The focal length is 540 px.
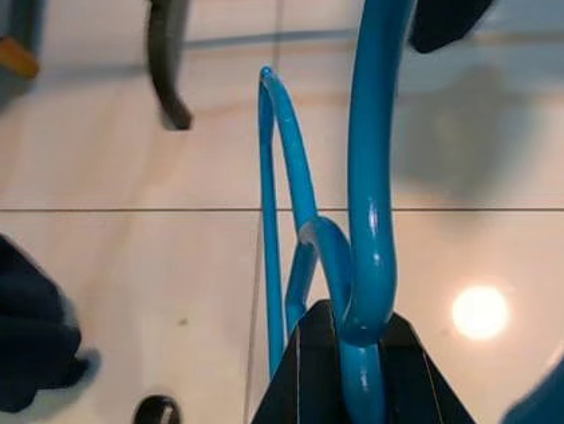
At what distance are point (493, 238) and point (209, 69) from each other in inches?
18.96

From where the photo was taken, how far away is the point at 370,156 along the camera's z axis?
0.243 ft

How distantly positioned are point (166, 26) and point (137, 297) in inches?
15.73

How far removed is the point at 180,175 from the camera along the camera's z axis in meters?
0.793

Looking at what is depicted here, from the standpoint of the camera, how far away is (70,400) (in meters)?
0.719

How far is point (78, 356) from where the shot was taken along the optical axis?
2.423ft

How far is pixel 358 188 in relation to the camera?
2.92 inches

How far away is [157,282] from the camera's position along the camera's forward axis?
0.751 metres

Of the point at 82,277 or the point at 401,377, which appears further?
the point at 82,277

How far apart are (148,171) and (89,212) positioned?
0.354 ft

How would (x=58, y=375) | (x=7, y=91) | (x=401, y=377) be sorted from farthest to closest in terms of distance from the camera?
(x=7, y=91), (x=58, y=375), (x=401, y=377)

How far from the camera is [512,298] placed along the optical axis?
63.0cm

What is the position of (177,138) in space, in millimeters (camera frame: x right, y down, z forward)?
(-154, -109, 820)

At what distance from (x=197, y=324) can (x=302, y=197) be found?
62.4 cm

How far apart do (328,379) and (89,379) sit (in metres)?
0.728

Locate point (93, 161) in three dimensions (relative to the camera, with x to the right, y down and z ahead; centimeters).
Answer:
(-28.7, -7.7, 84.4)

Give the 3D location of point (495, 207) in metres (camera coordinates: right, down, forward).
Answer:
(0.264, -0.007, 0.668)

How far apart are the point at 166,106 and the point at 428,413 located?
77.3 centimetres

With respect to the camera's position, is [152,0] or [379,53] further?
[152,0]

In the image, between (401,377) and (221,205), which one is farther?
(221,205)

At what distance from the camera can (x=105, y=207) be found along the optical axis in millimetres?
810

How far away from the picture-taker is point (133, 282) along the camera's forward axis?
0.758m

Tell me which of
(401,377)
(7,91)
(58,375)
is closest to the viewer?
(401,377)
